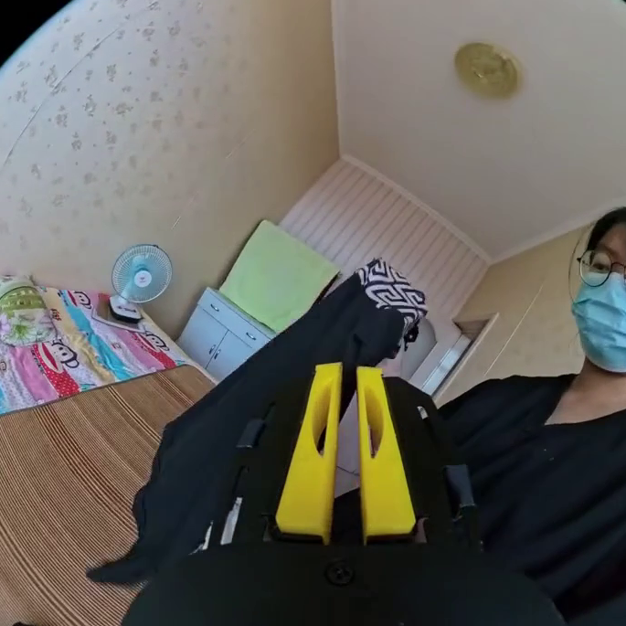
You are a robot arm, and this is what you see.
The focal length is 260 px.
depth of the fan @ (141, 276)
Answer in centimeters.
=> About 130.5 centimeters
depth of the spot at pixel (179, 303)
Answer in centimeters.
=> About 218.3 centimeters
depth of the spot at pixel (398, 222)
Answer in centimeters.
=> About 284.1 centimeters
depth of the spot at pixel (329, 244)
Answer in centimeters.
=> About 285.4 centimeters
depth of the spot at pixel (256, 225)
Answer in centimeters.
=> About 257.1 centimeters
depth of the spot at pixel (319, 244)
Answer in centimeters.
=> About 286.2 centimeters
